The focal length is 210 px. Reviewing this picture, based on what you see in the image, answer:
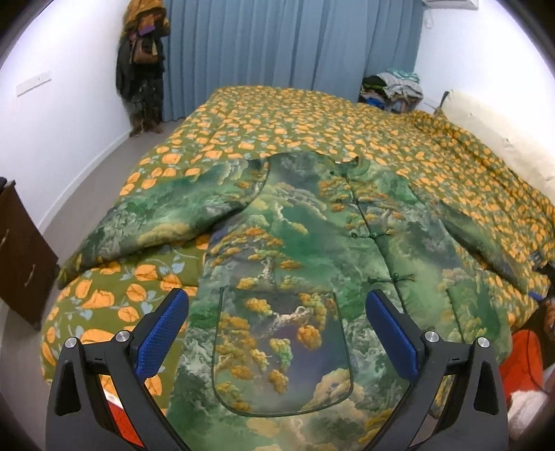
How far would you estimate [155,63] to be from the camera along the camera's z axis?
134.2 cm

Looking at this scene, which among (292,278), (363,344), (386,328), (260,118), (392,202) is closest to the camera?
(386,328)

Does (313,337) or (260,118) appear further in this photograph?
(260,118)

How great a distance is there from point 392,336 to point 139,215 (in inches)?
15.17

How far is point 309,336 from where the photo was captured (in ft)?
0.676

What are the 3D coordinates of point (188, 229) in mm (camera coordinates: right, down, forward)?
(-132, 0, 309)

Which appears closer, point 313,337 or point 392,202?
point 313,337

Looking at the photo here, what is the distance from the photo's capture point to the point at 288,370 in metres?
0.175

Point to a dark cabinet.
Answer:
[21,250]

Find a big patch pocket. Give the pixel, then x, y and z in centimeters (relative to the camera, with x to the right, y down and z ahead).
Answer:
(281, 350), at (0.6, 12.1, 19.1)

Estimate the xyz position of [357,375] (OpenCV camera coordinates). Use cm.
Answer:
(8.4, 15.0, 17.2)

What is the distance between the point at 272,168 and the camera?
0.448 m

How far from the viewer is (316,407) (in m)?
0.147

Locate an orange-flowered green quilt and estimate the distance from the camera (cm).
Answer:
(278, 115), 87.5 cm

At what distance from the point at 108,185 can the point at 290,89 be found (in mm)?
1544

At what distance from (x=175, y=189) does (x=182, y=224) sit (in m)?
0.116

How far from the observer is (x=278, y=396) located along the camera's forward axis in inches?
6.05

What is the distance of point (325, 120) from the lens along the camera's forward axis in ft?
2.960

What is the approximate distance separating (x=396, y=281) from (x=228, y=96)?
1235 millimetres

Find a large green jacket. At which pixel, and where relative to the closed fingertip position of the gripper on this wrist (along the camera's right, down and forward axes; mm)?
(312, 243), offset (56, -15, 188)

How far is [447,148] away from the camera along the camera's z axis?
975mm
